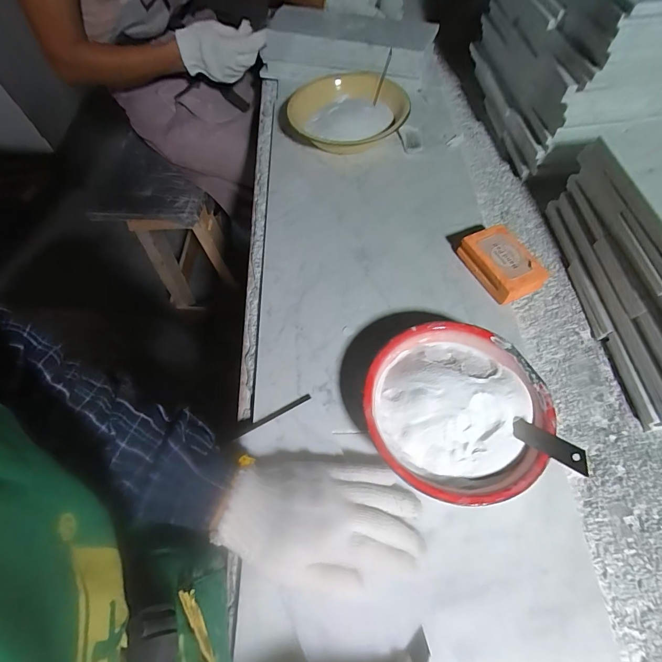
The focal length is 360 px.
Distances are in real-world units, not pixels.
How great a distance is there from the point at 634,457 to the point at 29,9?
3.440 feet

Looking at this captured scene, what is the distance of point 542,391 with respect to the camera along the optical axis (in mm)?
336

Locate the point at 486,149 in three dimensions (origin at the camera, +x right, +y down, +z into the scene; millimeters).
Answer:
(248, -290, 584)

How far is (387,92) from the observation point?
23.36 inches

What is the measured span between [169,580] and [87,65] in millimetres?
860

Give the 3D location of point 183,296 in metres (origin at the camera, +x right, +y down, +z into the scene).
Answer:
(-0.460, -0.109, 1.135)

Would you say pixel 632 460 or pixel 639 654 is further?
pixel 632 460

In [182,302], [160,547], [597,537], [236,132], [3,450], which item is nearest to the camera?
[3,450]

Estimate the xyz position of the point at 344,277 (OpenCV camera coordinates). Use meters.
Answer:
(0.018, -0.069, 0.466)

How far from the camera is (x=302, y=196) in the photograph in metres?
0.539

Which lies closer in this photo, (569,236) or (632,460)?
(632,460)

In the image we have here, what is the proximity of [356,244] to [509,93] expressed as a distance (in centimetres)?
33.3

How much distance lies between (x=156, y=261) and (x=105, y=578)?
943 millimetres

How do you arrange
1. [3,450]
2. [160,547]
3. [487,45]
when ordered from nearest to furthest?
[3,450], [160,547], [487,45]

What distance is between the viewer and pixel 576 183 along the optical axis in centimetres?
45.9

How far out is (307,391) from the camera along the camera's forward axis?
0.397m

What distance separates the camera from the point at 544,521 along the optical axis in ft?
1.077

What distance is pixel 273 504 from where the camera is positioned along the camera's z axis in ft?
0.967

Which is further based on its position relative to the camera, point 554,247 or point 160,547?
point 554,247

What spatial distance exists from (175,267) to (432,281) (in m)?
0.842

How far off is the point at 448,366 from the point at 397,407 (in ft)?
0.211

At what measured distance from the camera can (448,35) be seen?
651 millimetres

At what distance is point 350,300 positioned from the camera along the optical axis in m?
0.445
